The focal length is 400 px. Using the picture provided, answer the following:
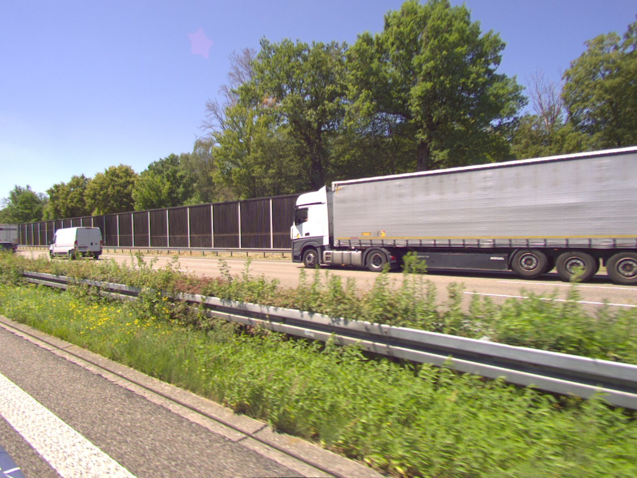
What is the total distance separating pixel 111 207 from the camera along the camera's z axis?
51.2m

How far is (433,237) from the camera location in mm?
15807

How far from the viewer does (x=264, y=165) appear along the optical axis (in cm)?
3565

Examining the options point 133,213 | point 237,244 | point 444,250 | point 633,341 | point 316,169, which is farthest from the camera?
point 133,213

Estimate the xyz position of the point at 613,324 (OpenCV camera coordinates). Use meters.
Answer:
(2.22, 0.63, 3.14)

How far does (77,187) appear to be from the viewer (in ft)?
209

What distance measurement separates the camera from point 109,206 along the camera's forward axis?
50.9 m

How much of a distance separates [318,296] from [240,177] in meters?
26.6

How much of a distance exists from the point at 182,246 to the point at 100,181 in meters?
20.1

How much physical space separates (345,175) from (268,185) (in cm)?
882

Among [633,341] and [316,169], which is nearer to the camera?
[633,341]

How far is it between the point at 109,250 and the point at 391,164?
1195 inches

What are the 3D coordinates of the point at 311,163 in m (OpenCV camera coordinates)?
(-0.93, -9.26, 50.48)

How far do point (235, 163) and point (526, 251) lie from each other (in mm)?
27586

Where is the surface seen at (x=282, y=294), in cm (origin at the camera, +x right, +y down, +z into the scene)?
(-95, 142, 1046)

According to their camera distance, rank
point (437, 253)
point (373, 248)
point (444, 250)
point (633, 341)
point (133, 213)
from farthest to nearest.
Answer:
1. point (133, 213)
2. point (373, 248)
3. point (444, 250)
4. point (437, 253)
5. point (633, 341)

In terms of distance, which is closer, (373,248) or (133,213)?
(373,248)

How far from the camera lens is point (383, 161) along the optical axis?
41224 mm

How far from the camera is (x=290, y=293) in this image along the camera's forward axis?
10511mm

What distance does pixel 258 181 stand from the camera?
121 ft

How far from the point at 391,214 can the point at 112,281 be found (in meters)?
11.8

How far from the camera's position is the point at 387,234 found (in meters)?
16.9

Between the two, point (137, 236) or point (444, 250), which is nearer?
point (444, 250)
